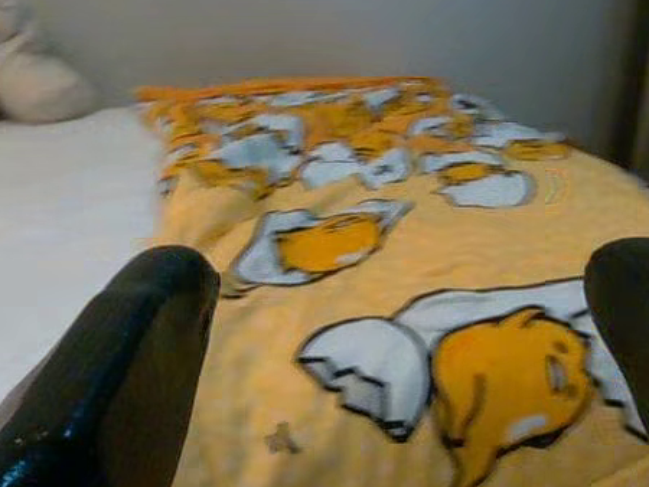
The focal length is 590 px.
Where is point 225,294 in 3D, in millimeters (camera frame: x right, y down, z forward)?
(-86, 45, 521)

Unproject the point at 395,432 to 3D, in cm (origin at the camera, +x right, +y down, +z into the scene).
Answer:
(5.5, 14.6, 45.2)

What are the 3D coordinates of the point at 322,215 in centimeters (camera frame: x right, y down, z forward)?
(-0.3, -3.3, 70.9)

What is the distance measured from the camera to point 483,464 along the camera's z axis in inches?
18.10

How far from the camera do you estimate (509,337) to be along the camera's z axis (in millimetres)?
494

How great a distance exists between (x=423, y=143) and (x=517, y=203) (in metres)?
0.277

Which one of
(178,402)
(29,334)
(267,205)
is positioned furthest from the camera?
(267,205)

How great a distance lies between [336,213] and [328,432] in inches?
12.58

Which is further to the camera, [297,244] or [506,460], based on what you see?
[297,244]

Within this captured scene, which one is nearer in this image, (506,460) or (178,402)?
(178,402)

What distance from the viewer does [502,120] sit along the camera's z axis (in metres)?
1.083

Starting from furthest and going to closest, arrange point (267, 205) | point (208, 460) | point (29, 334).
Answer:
point (267, 205), point (29, 334), point (208, 460)

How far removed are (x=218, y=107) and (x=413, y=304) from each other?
925 millimetres

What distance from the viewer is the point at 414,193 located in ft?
2.488

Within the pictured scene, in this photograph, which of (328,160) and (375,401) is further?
(328,160)

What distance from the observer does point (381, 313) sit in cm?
52.0

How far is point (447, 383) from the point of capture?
470 mm

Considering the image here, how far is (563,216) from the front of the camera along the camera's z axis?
664 mm

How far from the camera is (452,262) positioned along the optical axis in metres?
0.587

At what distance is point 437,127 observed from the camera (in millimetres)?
1042

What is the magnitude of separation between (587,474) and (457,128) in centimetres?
67.8

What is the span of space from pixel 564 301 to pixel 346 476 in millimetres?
245

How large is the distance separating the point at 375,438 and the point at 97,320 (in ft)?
1.329
